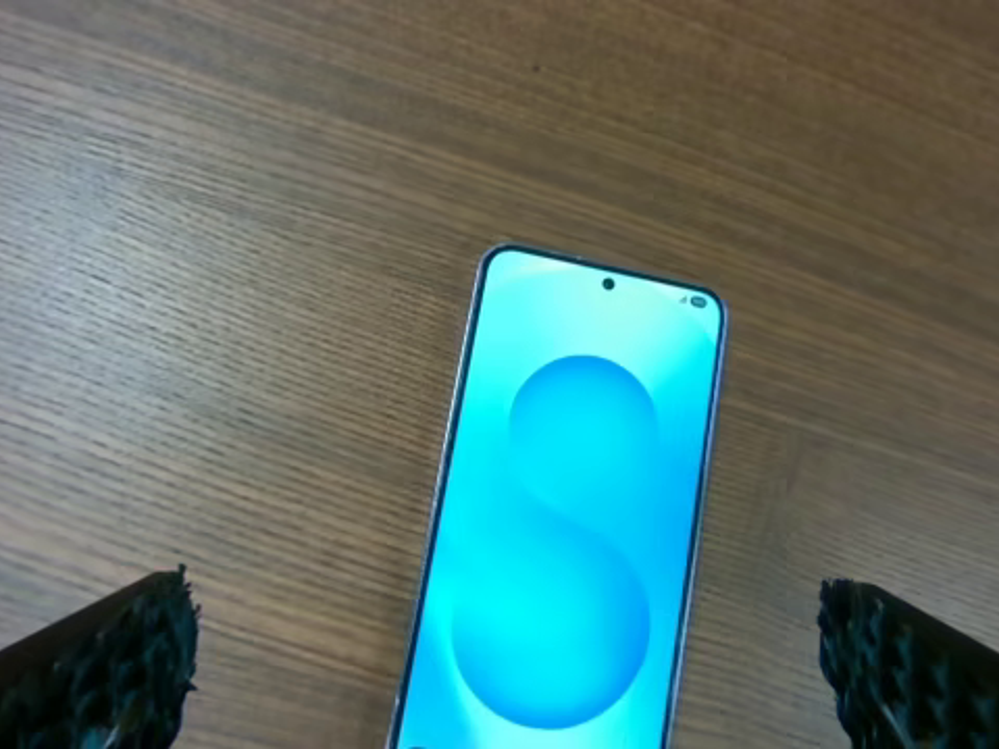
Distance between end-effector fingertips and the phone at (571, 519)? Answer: 3.2 in
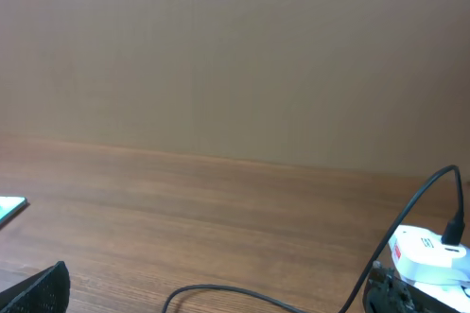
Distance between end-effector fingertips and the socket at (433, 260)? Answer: 11.5 in
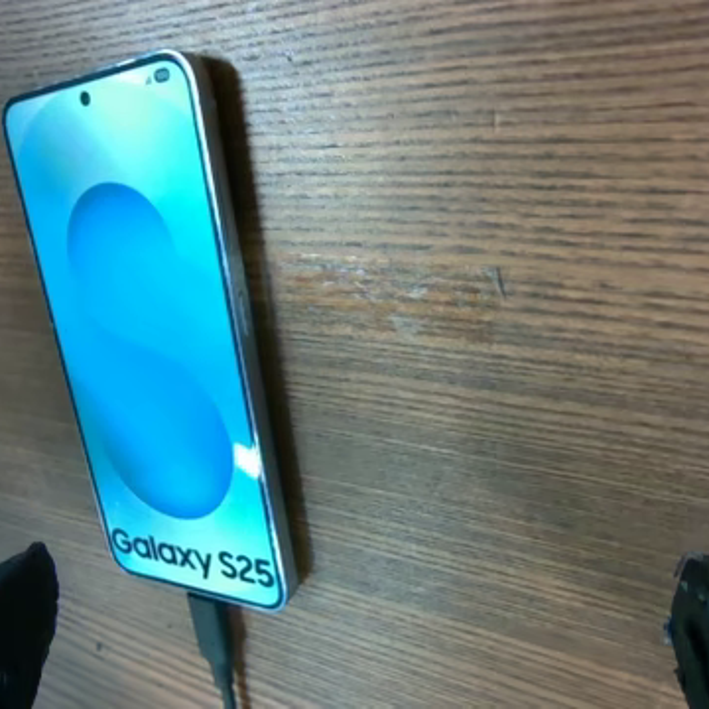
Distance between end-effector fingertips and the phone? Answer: 3.8 in
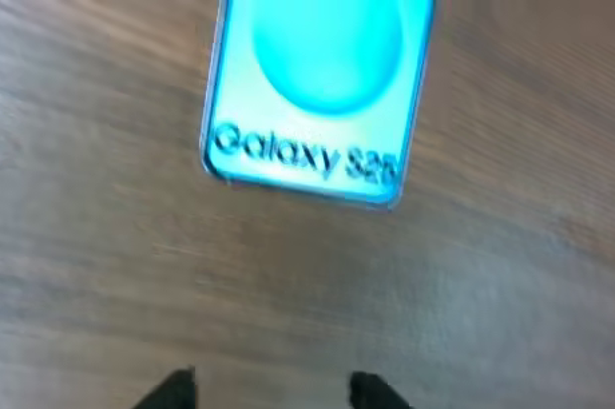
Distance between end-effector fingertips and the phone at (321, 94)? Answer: 3.8 in
